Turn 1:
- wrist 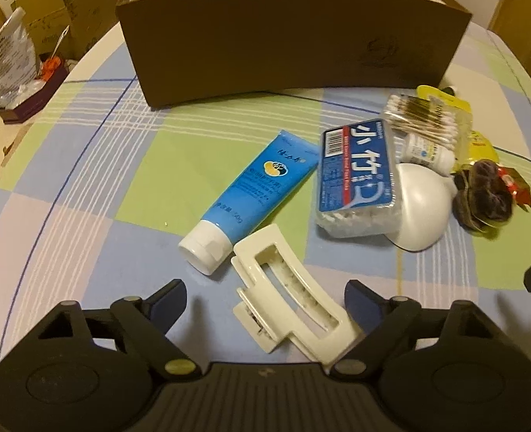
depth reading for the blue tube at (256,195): 0.193 meters
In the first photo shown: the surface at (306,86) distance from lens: 0.272 meters
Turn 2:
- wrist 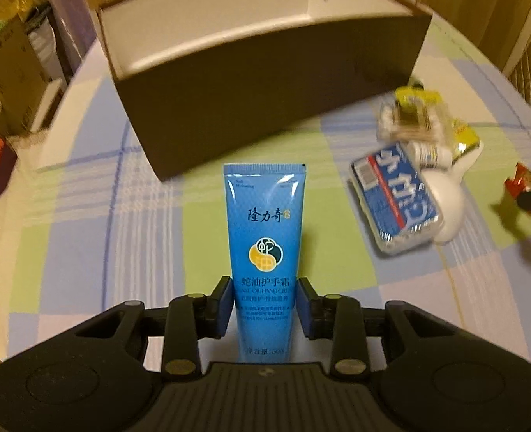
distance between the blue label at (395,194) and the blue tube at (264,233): 0.130 meters
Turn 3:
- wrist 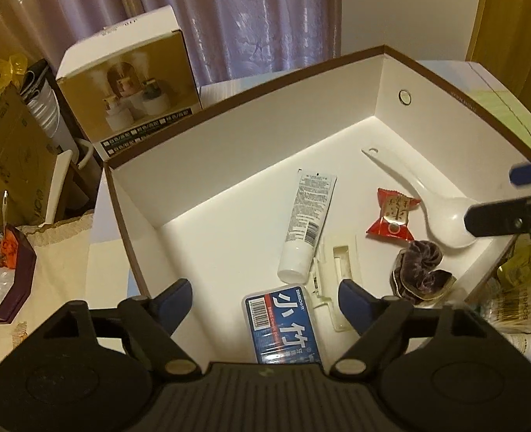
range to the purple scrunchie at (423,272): 0.228 meters
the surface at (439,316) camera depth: 0.079 meters
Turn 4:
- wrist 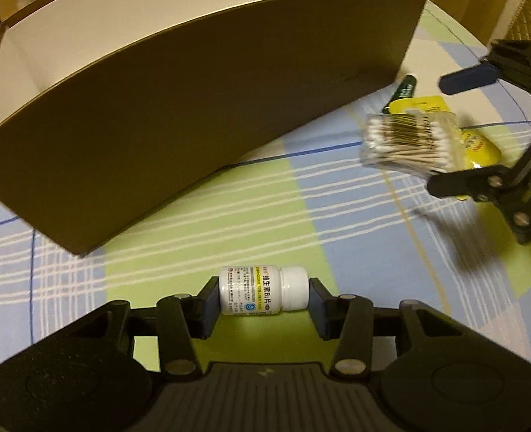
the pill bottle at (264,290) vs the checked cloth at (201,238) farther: the checked cloth
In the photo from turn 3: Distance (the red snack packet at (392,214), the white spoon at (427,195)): 0.067 meters
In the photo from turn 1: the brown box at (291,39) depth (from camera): 0.218 meters
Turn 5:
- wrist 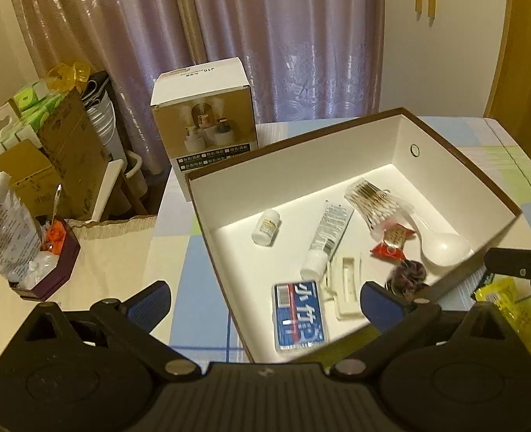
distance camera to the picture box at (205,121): 0.368 meters
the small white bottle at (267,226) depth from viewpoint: 0.392 meters
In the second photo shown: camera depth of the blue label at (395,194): 0.206 meters
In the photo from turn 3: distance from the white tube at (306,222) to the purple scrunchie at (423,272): 0.122 meters
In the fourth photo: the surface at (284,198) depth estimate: 0.203 meters
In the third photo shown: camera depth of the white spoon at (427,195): 0.295 meters
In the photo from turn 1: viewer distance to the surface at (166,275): 0.184 meters
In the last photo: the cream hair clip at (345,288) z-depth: 0.329 meters
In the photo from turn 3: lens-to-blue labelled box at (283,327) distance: 0.219 meters
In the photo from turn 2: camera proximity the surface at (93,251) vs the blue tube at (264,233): the blue tube at (264,233)
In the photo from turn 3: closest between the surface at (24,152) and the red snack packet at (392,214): the red snack packet at (392,214)
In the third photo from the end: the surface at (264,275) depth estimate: 0.278 meters
